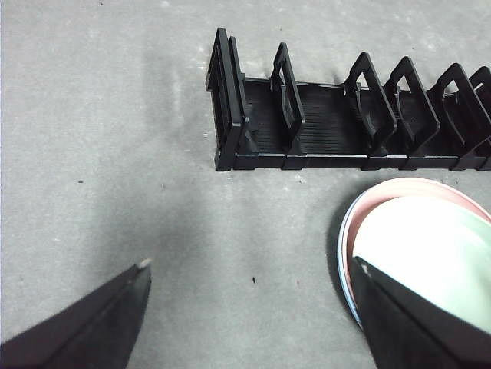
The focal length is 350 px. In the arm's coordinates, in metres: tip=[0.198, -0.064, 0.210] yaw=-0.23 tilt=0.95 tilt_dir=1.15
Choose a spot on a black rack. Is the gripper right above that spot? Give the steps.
Black rack: at (277, 122)
Spot straight below the gripper: (194, 346)
Offset right in the image ≈ 0.072 m
Offset up in the image ≈ 0.233 m
Image right, in the arm's axes = (cos(yaw), sin(yaw)) = (cos(-0.23), sin(-0.23)) = (0.974, -0.228)
Image up, in the arm's axes = (-sin(yaw), cos(yaw)) = (0.228, 0.974)
Move = offset right * image right + offset up * image up = 0.072 * (0.974, -0.228) + 0.233 * (0.228, 0.974) = (0.123, 0.211) m
New position = tip + move = (0.198, -0.064) + (0.123, 0.211) = (0.321, 0.147) m
Distance to move = sqrt(0.123^2 + 0.211^2) = 0.244 m
Lined up (within 0.02 m)? 0.244 >= 0.02, so no
